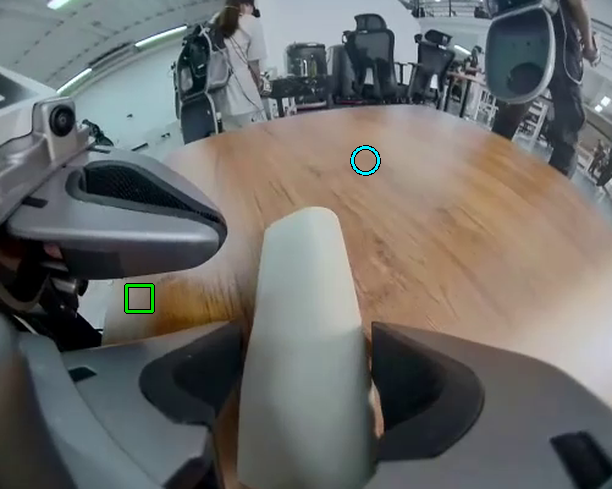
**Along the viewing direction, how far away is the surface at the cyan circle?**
From where the picture was taken, the surface at the cyan circle is about 25.4 centimeters away.

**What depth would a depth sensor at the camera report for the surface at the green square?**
From the lens, the surface at the green square is about 13.2 centimeters away.

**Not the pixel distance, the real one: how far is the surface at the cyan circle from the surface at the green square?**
The surface at the green square lies at a distance from the surface at the cyan circle of about 32.4 centimeters.

